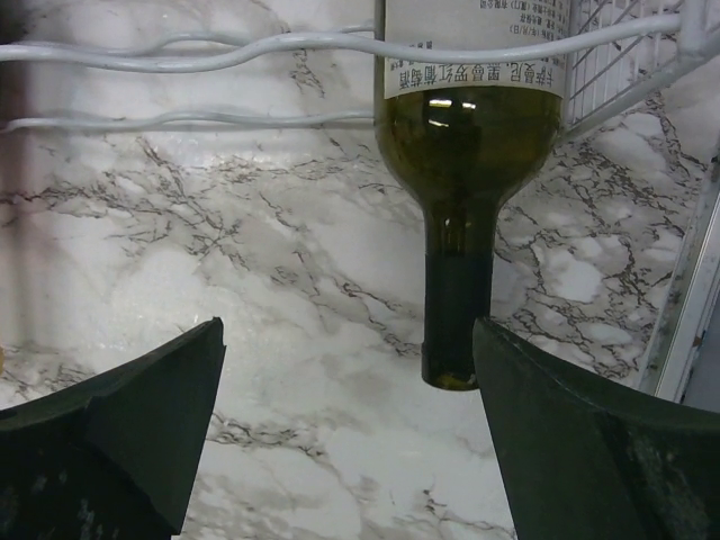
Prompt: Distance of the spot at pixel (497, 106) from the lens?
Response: Roughly 5.8 in from the viewpoint.

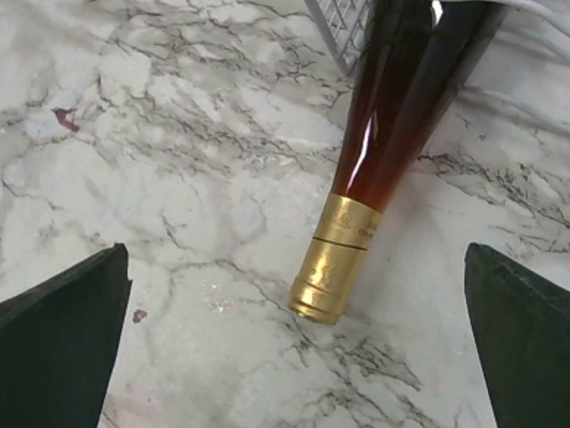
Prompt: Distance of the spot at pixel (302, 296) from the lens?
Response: Roughly 11.3 in from the viewpoint.

